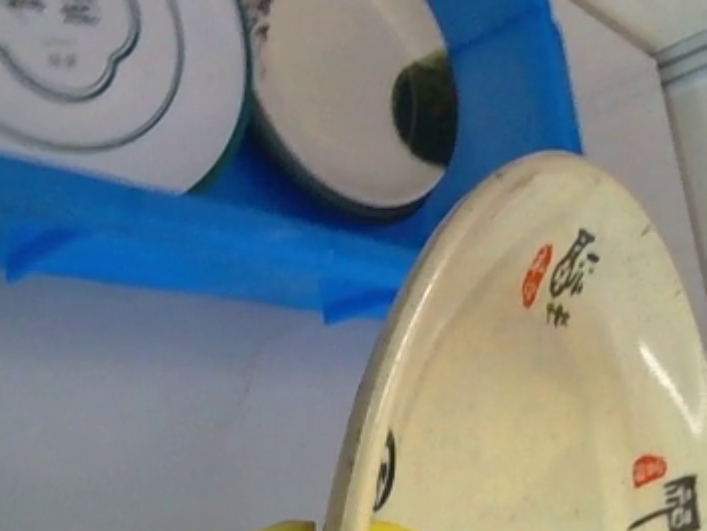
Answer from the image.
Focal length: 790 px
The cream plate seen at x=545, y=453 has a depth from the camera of 15.9 cm.
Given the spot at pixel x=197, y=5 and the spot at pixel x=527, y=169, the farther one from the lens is the spot at pixel x=197, y=5.
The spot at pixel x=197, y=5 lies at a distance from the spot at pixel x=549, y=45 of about 19.2 cm.
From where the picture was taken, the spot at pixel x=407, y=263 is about 27.9 cm away.
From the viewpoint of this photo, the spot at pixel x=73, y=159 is 27.1 cm away.
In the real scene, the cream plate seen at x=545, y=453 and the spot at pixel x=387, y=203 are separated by 24.5 cm, point to point.
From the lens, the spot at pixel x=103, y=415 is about 28.7 cm away.
